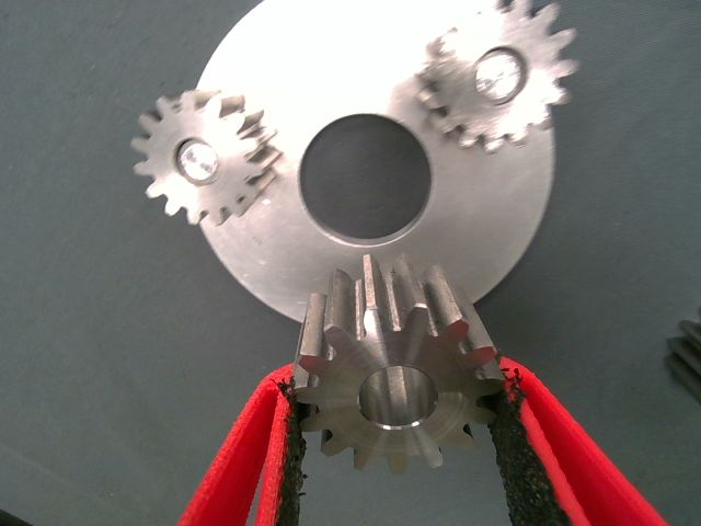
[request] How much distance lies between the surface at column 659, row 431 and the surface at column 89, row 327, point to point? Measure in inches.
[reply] That's roughly 11.3 in.
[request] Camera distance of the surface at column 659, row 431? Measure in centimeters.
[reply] Somewhere near 21.2 cm.
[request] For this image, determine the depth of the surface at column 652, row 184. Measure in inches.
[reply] Maybe 6.4 in.
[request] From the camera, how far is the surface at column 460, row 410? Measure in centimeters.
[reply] Somewhere near 8.2 cm.
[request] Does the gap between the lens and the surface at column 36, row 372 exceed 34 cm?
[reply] no
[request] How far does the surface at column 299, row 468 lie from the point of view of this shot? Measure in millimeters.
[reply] Looks like 79 mm.
